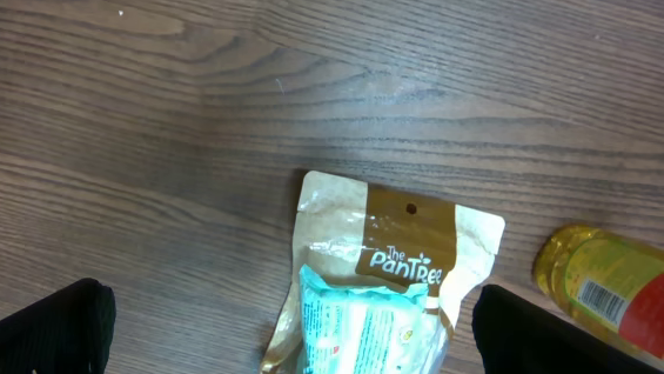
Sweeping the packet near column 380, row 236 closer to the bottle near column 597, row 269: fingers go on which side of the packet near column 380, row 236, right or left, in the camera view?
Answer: left
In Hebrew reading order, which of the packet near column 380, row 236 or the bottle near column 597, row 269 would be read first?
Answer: the bottle
